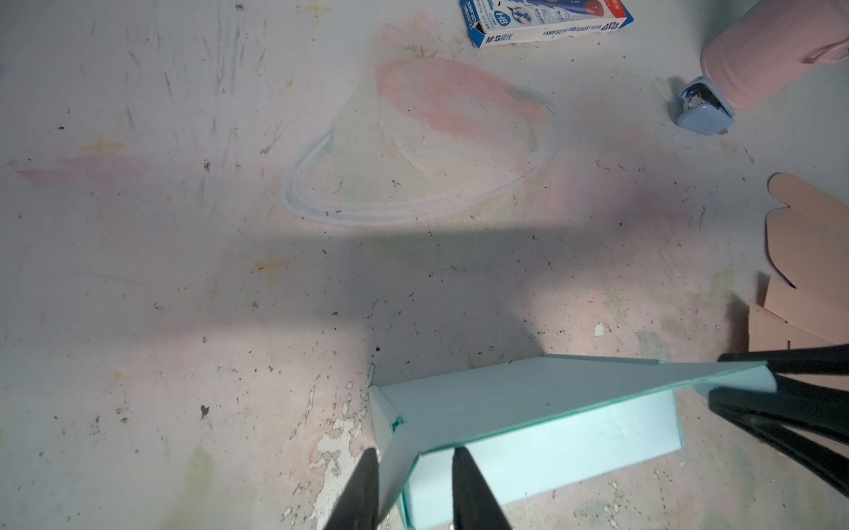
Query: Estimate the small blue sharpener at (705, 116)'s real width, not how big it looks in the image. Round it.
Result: about 0.06 metres
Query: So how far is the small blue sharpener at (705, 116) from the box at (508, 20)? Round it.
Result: about 0.24 metres
